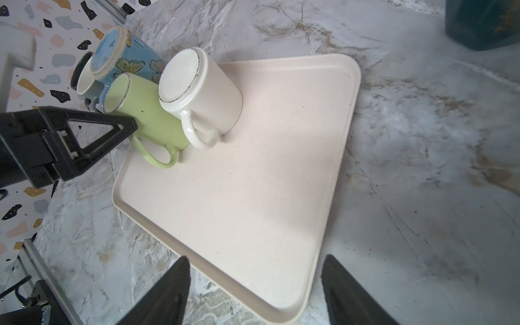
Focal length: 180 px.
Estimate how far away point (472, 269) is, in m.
0.129
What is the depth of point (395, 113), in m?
0.176
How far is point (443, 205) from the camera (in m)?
0.144
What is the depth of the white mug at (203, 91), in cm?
21.6
